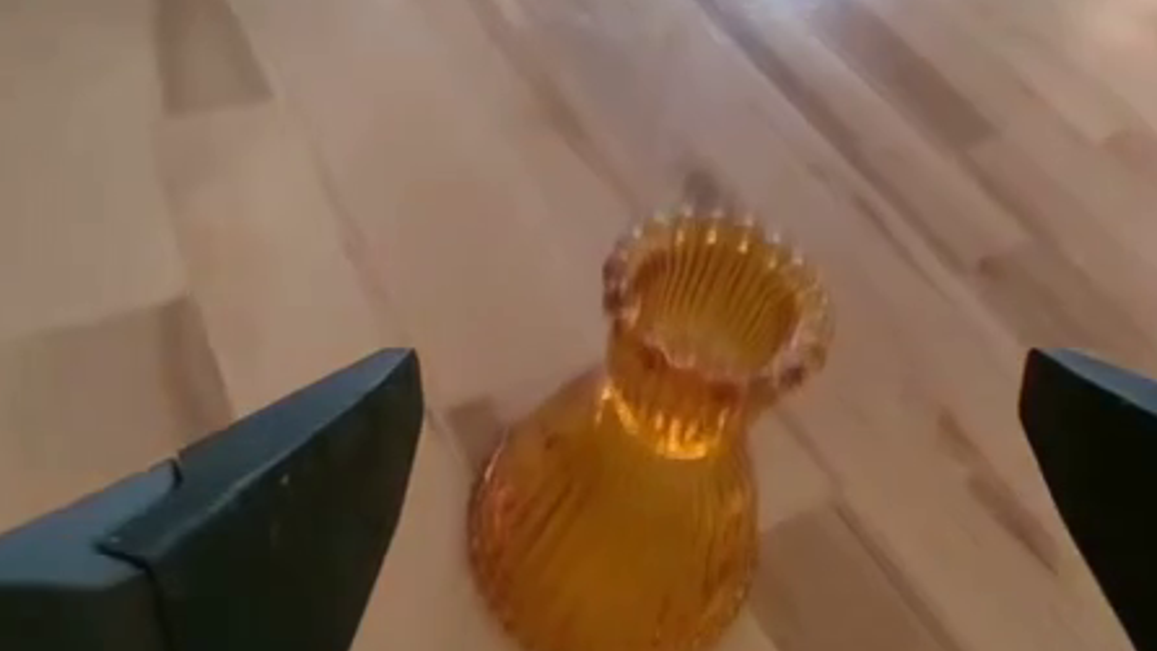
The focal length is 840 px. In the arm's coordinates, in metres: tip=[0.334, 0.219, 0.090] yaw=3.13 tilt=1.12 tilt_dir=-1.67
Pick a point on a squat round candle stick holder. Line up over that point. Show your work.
Squat round candle stick holder: pixel (618, 496)
Where the gripper would land: (653, 563)
Gap right in the image: about -0.008 m
Gap up in the image: about 0.008 m
Image right, in the arm's axes = (cos(yaw), sin(yaw)) = (cos(3.13), sin(3.13)) = (-1.000, 0.012)
Image up, in the arm's axes = (-sin(yaw), cos(yaw)) = (-0.012, -1.000)
Move = gap right * image right + gap up * image up = -0.008 * (-1.000, 0.012) + 0.008 * (-0.012, -1.000) = (0.008, -0.008) m
New position = tip + move = (0.334, 0.219) + (0.008, -0.008) = (0.342, 0.211) m
Distance to move = sqrt(0.008^2 + (-0.008)^2) = 0.011 m
Already lined up (within 0.02 m)? 0.011 < 0.02, so yes
